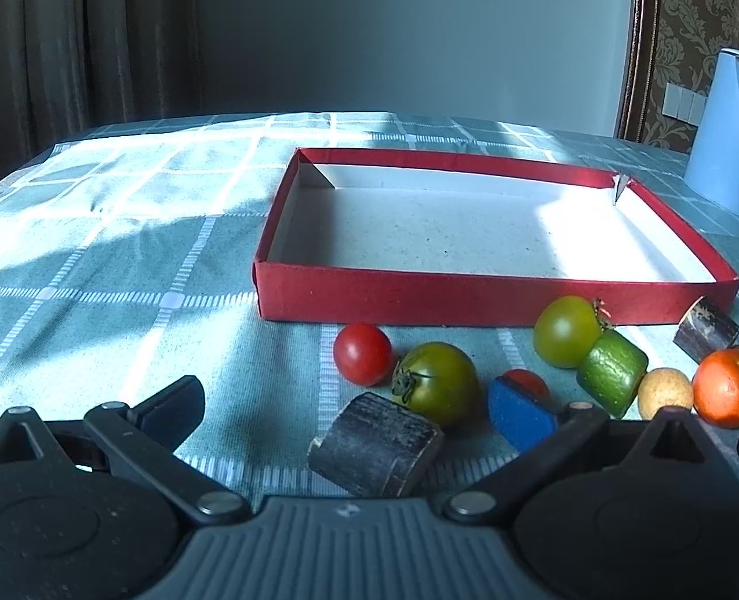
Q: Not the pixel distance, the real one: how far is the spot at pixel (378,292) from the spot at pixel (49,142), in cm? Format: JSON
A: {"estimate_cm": 83.3}
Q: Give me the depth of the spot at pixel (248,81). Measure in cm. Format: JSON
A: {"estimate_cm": 111.9}
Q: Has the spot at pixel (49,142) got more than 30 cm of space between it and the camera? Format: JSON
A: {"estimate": true}
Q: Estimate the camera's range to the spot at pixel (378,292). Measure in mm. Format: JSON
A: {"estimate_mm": 201}
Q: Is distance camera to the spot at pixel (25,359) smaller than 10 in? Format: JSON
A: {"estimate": true}
